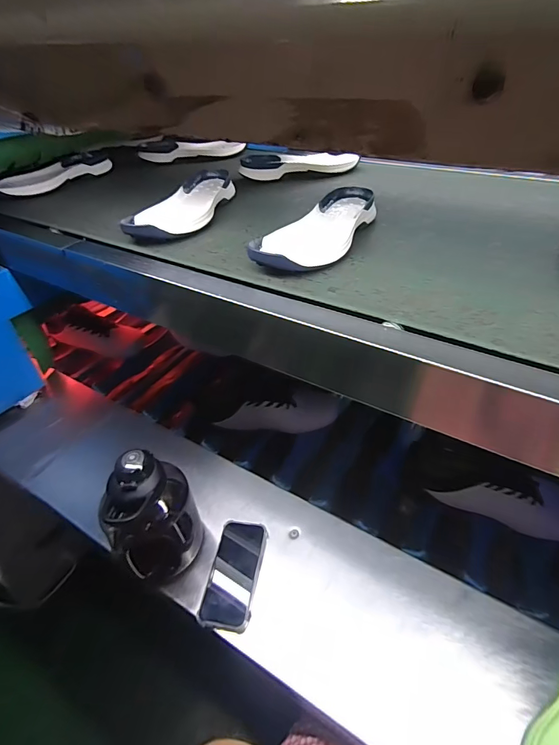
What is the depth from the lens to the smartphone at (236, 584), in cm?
63.4
